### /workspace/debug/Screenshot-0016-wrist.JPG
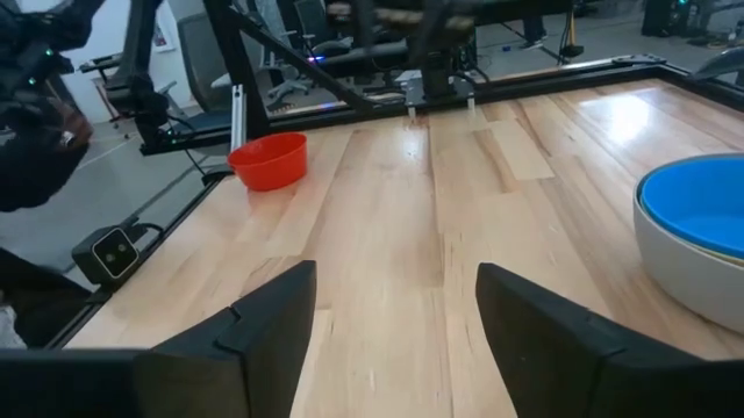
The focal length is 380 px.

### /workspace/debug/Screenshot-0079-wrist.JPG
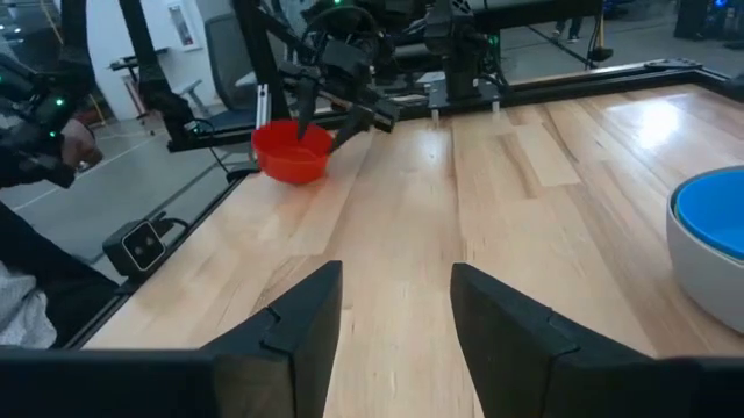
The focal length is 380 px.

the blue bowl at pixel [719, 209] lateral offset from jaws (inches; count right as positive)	9.7
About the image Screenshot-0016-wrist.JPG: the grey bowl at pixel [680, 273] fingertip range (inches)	8.6
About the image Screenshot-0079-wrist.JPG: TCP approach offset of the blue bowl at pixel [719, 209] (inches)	6.4
